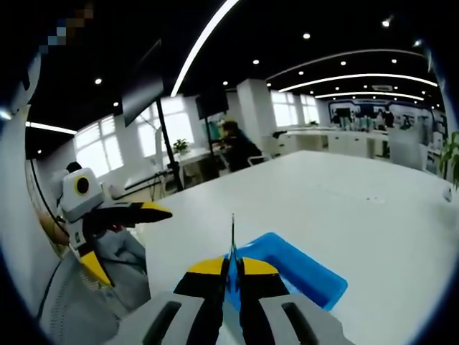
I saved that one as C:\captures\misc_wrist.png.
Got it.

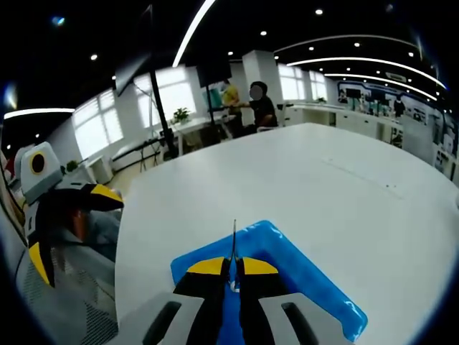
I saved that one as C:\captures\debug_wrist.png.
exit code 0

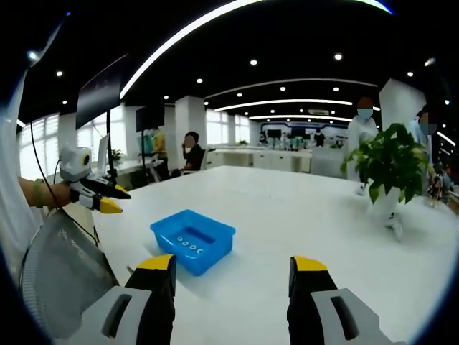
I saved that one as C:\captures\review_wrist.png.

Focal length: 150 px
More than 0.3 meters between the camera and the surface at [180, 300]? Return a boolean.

False

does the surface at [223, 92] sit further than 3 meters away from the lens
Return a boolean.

True

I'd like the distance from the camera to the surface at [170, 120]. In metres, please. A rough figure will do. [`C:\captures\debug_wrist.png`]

3.5

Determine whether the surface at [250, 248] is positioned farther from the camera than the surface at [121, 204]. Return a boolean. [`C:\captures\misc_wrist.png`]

True

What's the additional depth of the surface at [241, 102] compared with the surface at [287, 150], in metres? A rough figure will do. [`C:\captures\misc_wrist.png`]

0.9

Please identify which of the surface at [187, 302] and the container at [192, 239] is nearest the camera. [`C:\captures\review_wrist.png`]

surface at [187, 302]

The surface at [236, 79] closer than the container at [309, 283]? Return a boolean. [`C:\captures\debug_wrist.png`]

False

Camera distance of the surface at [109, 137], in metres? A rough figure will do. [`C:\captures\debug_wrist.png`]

3.0

